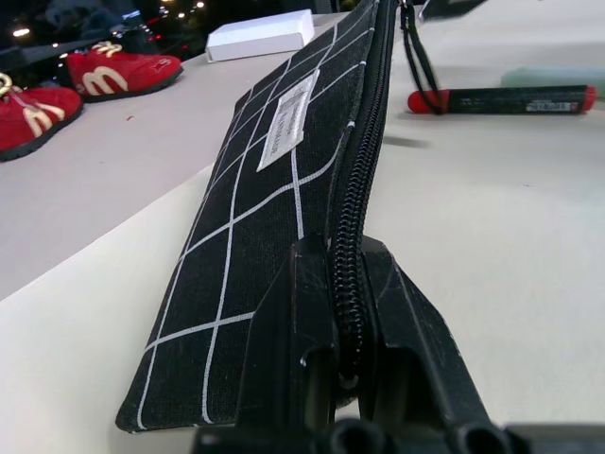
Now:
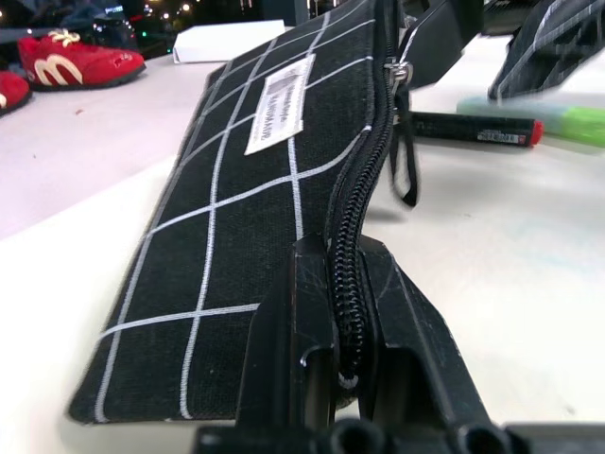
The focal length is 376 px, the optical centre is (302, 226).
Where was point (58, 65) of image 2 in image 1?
[104, 76]
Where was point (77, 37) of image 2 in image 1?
[118, 47]
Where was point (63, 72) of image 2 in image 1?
[109, 82]
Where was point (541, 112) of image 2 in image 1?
[592, 77]
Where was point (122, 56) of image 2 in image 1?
[161, 61]
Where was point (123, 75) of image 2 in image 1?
[163, 79]
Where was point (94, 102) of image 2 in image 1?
[140, 108]
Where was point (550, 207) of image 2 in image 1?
out of view
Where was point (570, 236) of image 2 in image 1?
out of view
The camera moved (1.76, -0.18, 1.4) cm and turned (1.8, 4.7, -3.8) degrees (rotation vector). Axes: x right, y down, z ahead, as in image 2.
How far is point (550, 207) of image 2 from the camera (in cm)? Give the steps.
Same point in image 1: out of view, so can't triangulate
Depth ≈ 18.3 cm
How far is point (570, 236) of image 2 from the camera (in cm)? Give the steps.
Same point in image 1: out of view, so can't triangulate
Depth ≈ 16.4 cm
